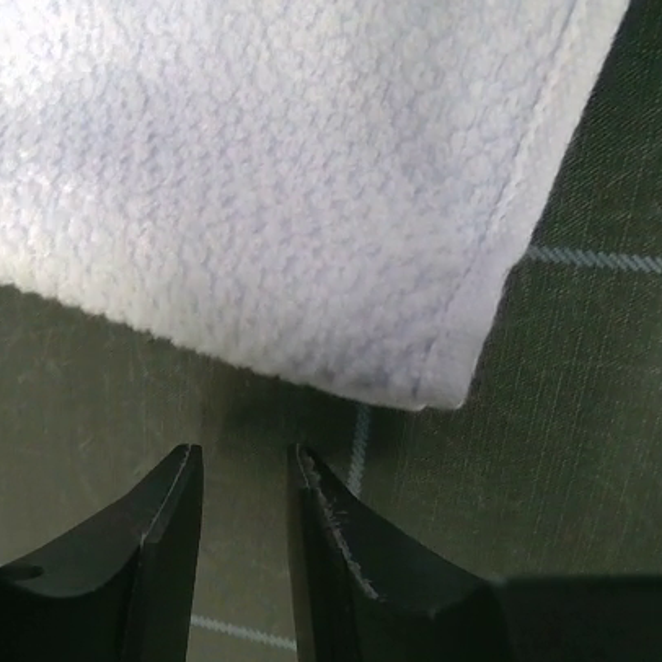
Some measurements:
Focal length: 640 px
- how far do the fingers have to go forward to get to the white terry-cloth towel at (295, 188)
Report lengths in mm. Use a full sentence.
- Along where the gripper points, the separation between its tips and the white terry-cloth towel is 21mm.
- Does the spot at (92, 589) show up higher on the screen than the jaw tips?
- No.
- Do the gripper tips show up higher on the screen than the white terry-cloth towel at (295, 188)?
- No.
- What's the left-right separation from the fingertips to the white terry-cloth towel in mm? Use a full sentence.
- With respect to the gripper tips, the lateral displacement of the white terry-cloth towel is 10mm to the right.
